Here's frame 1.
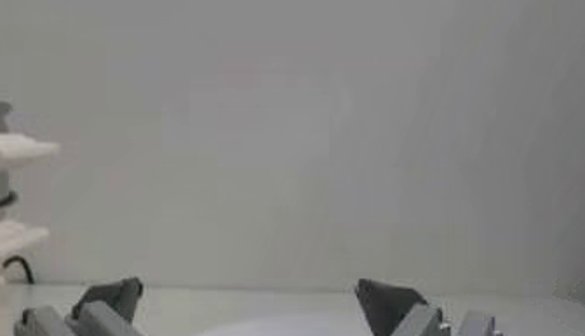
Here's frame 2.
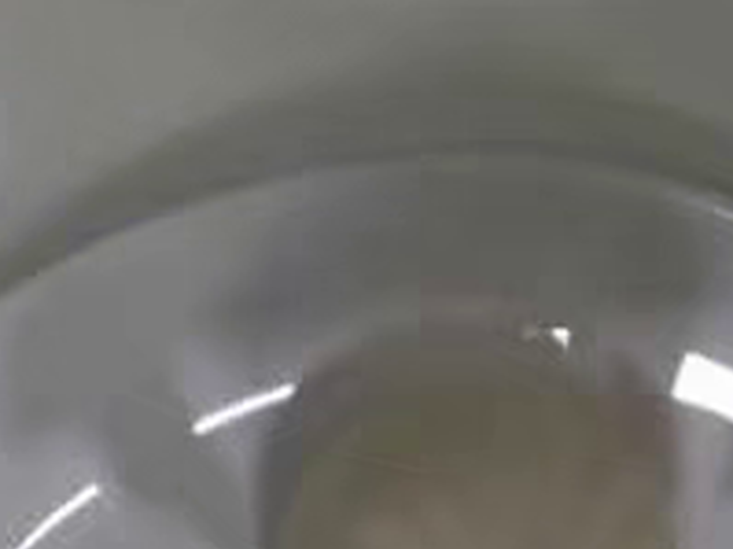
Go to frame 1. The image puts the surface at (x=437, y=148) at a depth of 692 mm.
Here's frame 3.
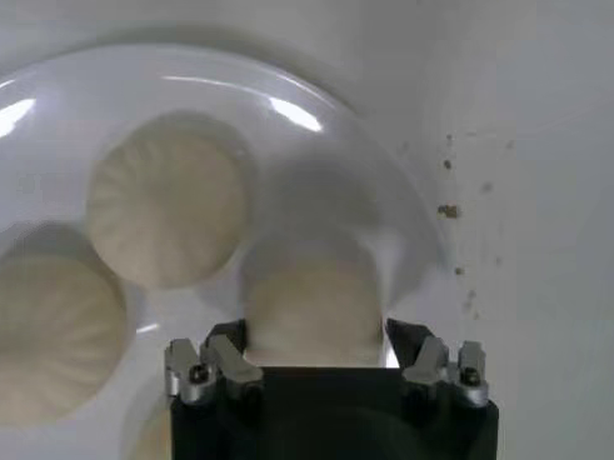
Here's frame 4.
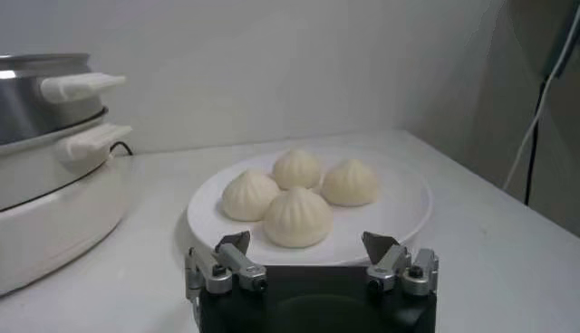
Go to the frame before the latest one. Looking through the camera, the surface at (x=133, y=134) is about 214 mm away.
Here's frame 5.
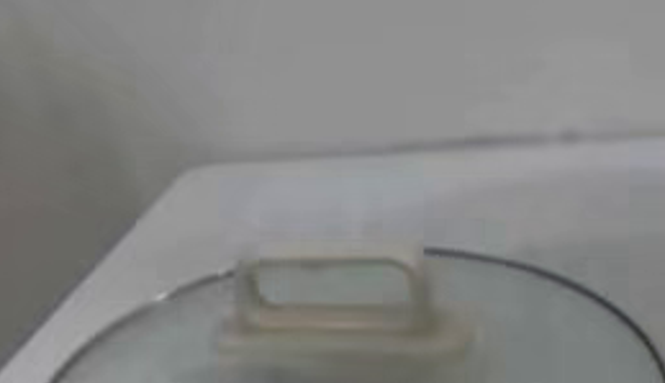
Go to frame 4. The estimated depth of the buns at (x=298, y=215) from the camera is 313 mm.
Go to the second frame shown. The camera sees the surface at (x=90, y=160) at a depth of 241 mm.
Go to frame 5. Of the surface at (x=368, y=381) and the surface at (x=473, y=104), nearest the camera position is the surface at (x=368, y=381).
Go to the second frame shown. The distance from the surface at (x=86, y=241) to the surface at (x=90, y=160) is 16 mm.
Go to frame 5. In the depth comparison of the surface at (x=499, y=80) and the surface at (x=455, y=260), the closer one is the surface at (x=455, y=260).
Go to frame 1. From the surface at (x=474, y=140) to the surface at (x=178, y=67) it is 359 mm.
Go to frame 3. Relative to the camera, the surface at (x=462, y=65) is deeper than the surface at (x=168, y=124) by 45 mm.
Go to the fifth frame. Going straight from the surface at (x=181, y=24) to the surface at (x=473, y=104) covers 254 mm.
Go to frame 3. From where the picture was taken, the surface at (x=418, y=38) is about 258 mm away.
